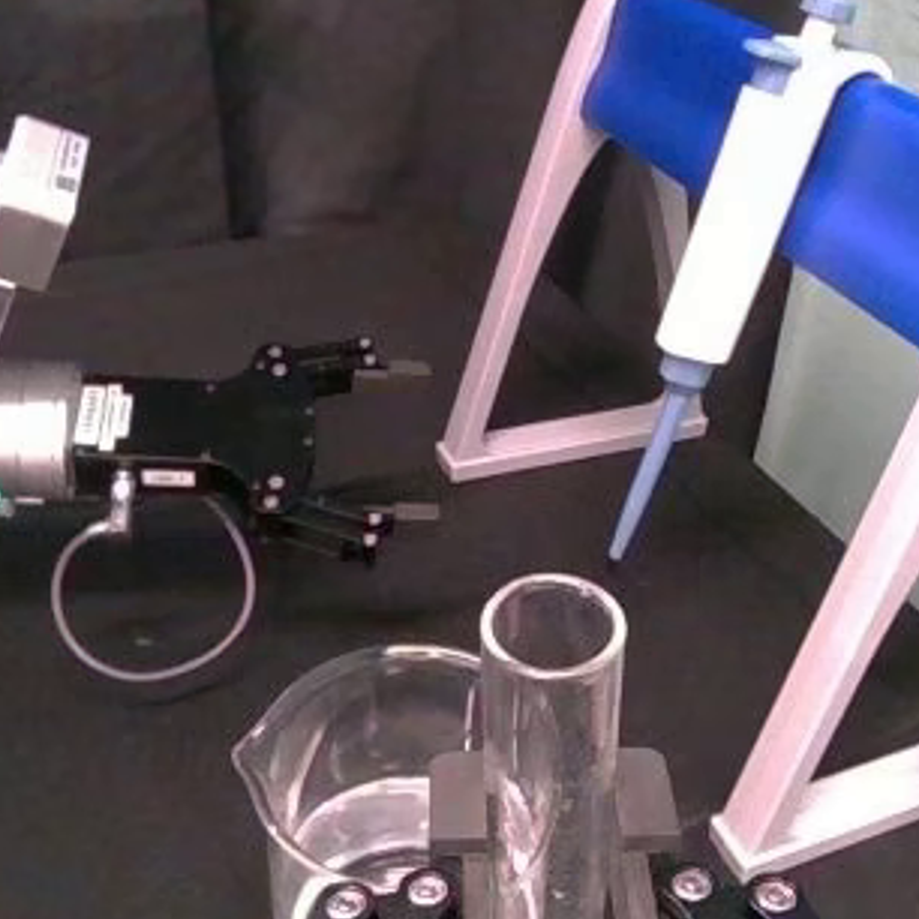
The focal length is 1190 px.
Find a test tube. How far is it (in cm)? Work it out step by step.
Pixel: (551, 626)
Opposite edges: (488, 801), (611, 801)
Apparent size = 611 − 488 = 123 px
Physical size ≈ 1.5 cm
Depth = focal length × physical size / apparent size = 1190 × 1.5 / 123 = 14.5 cm
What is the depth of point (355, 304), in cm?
84.6
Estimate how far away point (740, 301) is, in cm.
44.4
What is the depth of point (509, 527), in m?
0.635
